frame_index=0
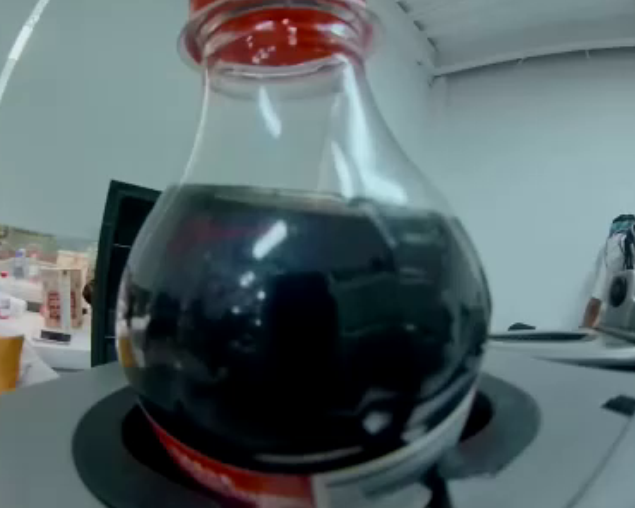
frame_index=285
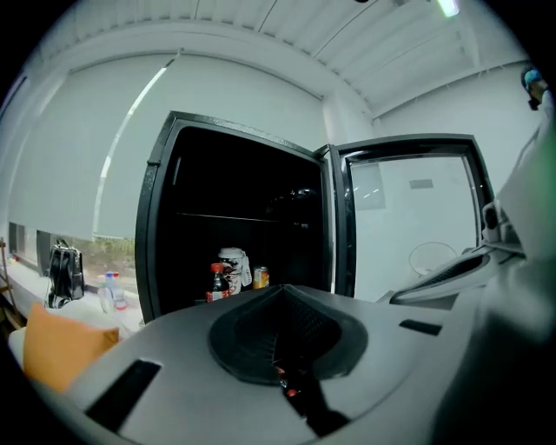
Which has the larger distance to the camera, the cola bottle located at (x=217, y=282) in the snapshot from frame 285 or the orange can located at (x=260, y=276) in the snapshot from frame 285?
The orange can sits farther back.
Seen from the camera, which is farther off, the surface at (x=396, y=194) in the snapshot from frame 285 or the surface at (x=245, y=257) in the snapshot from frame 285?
The surface at (x=245, y=257) in the snapshot from frame 285.
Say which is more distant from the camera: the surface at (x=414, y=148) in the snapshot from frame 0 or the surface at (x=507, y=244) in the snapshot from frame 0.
The surface at (x=414, y=148) in the snapshot from frame 0 is the farther one.
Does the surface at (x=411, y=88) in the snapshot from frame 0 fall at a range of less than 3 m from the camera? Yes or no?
Yes.
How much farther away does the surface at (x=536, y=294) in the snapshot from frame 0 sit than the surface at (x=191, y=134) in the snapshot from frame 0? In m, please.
Roughly 0.52 m farther from the camera.
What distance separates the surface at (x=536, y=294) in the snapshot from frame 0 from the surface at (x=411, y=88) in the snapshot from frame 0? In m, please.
I'd say 1.89 m.
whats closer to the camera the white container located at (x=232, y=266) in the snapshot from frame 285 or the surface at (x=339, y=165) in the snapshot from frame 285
That would be the surface at (x=339, y=165) in the snapshot from frame 285.
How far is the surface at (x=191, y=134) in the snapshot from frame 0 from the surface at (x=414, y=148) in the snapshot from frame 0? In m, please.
They're about 1.72 m apart.
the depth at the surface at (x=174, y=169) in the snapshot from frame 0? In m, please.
Close to 1.06 m.
